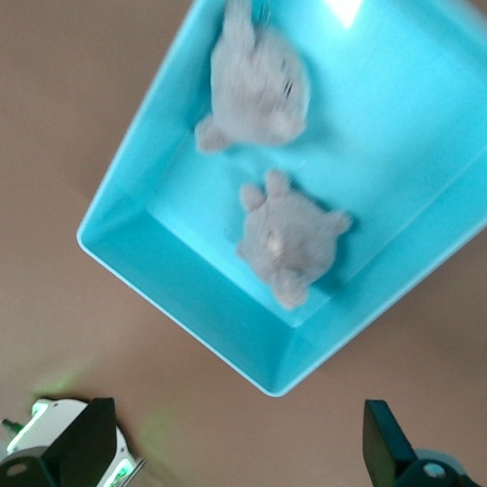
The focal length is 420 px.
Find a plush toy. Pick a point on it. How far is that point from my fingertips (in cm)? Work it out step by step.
Where the fingertips would meet: at (239, 423), depth ≈ 16.4 cm
Plush toy: at (260, 94), depth ≈ 30.4 cm
Ahead = object depth - fingertip depth = 30.4 - 16.4 = 14.0 cm
Right of the fingertips ≈ 0.7 cm
Down from the fingertips ≈ -18.6 cm
Total distance = √(ahead² + right² + down²) = √(14.0² + 0.7² + (-18.6)²) = 23.3 cm
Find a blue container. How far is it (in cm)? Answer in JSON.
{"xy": [437, 124], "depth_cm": 35.6}
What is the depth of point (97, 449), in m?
0.14
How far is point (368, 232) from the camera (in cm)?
41.5
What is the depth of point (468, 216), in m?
0.31
